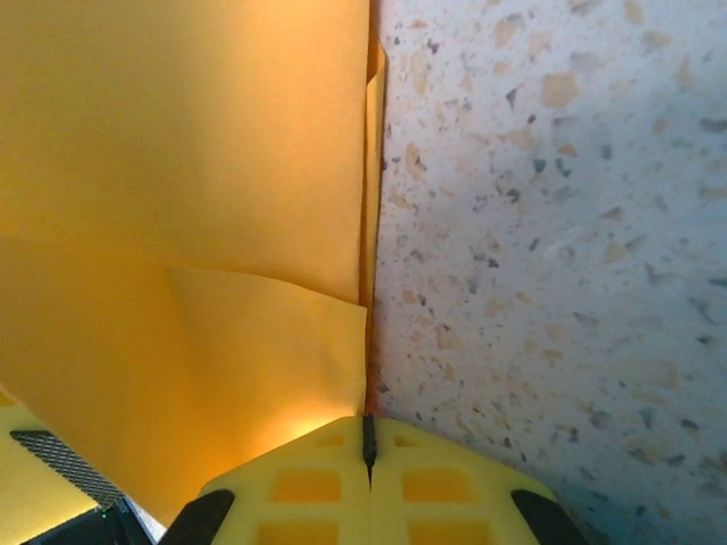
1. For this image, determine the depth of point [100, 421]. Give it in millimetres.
77 millimetres
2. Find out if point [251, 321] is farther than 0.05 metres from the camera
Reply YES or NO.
YES
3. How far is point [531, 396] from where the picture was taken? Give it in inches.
2.6 inches
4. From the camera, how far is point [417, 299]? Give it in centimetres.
7.8 centimetres
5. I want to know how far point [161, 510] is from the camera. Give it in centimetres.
8.6 centimetres
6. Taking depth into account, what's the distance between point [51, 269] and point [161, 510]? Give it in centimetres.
5.0 centimetres
